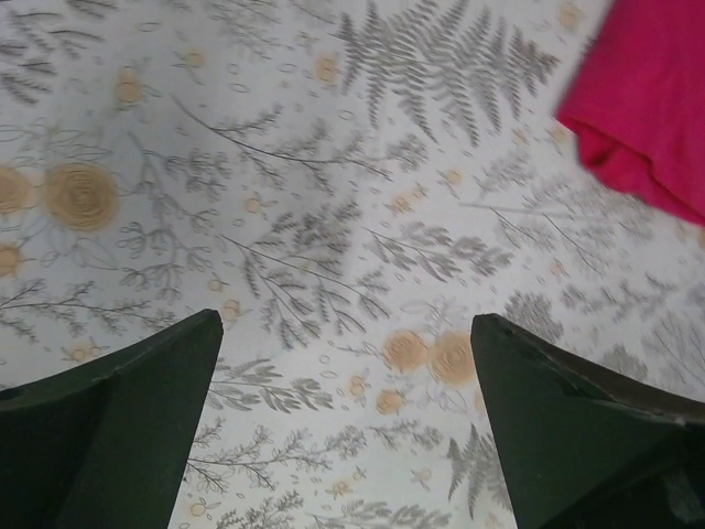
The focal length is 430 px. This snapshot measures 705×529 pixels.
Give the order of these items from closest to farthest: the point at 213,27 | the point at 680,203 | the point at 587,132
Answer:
the point at 213,27
the point at 587,132
the point at 680,203

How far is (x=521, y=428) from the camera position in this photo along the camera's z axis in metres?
0.110

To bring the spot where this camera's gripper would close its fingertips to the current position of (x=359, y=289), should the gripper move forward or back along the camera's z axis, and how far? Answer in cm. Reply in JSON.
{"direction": "forward", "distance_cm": 13.7}

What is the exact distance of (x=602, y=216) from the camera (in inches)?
12.71

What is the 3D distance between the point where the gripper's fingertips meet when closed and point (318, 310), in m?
0.135

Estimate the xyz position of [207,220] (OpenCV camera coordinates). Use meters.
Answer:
(-0.090, -0.030, 0.260)

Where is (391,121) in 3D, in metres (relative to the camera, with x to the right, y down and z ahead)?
(0.024, -0.097, 0.278)

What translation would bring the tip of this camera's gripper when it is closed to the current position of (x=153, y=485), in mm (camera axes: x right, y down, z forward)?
(-45, 33, -48)

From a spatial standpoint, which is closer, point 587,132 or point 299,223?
point 299,223

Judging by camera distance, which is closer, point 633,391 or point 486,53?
point 633,391

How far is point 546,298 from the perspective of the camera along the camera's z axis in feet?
1.051

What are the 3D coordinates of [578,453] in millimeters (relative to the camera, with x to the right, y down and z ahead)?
(44, 36, 83)

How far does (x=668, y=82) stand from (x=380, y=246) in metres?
0.236

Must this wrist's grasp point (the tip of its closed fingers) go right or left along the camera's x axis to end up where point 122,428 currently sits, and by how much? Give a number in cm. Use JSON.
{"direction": "left", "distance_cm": 4.4}

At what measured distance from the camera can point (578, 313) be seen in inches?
12.93

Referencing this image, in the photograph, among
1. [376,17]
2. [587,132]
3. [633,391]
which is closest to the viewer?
[633,391]

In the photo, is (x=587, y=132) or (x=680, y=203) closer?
(x=587, y=132)

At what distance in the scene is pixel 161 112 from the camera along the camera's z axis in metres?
0.247

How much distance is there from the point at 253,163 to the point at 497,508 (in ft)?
1.032

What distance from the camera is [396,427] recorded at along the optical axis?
30.5cm

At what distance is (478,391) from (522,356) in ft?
0.731

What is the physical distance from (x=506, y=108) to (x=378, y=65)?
3.73 inches

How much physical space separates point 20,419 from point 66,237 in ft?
0.724

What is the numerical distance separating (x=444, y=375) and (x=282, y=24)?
0.834 ft

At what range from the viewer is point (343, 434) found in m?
0.296

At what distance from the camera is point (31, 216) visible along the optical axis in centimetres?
23.9

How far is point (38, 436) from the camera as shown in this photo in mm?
64
